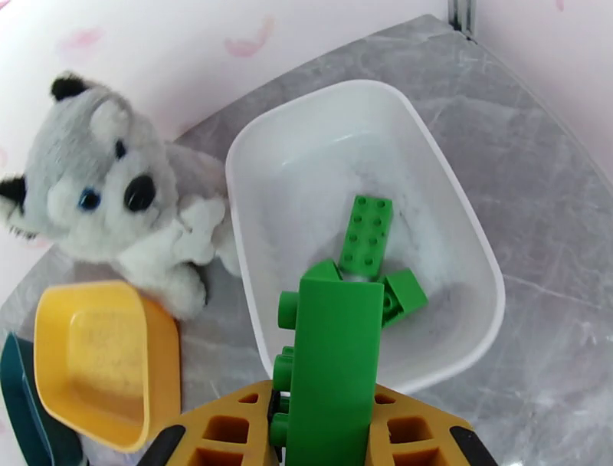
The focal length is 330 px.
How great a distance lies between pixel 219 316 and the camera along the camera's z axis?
0.942 ft

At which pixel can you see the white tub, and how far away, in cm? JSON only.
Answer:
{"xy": [490, 299], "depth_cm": 17.8}

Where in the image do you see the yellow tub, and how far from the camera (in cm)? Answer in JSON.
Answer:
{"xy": [99, 360], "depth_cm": 30.4}

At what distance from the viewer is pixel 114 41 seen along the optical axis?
0.245 m

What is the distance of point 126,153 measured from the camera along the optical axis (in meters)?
0.154

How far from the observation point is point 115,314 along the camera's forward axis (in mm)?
319

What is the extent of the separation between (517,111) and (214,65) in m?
0.354

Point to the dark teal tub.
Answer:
(14, 406)

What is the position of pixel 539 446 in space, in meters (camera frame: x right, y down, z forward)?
(0.188, 0.176, 0.166)

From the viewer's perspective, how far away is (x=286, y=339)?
0.735ft

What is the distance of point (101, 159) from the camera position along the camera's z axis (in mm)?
141

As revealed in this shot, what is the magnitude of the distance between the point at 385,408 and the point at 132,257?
0.709 ft

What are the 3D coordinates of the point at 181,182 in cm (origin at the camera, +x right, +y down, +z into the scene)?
(-9.5, -3.7, 21.6)

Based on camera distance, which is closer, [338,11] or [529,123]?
[529,123]

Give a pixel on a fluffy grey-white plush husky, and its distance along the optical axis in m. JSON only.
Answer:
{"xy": [114, 199], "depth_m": 0.149}

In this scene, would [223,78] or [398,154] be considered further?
[223,78]

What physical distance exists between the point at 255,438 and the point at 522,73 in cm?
47.8

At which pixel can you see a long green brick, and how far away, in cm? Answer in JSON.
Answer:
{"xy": [337, 352], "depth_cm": 6.5}

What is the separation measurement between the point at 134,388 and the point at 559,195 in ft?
1.570

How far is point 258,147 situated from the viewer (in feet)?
0.947

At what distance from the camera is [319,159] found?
312 mm

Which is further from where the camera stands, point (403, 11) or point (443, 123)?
point (403, 11)
